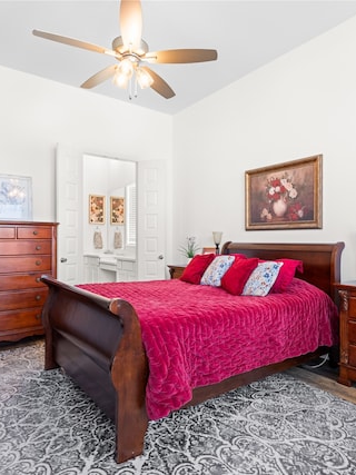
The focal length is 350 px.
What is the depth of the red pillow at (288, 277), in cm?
315.0
